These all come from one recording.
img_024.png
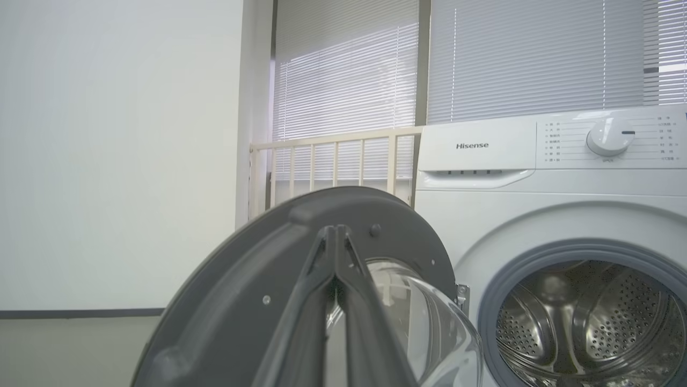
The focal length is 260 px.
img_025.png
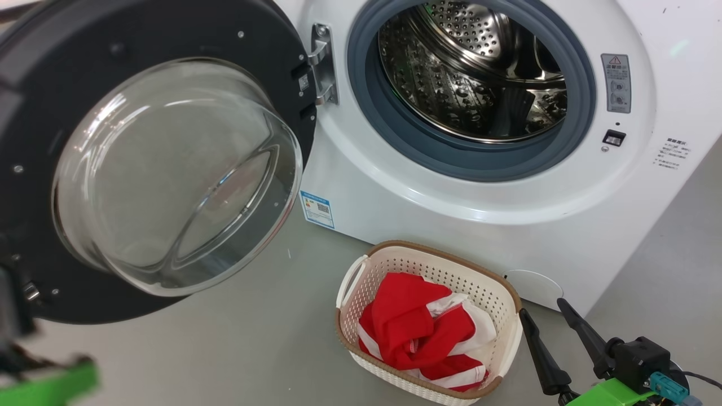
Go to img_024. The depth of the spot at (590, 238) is 40.0 centimetres.
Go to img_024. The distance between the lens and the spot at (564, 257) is 42.0 centimetres.
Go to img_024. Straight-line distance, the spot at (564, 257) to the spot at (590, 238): 4.7 centimetres.
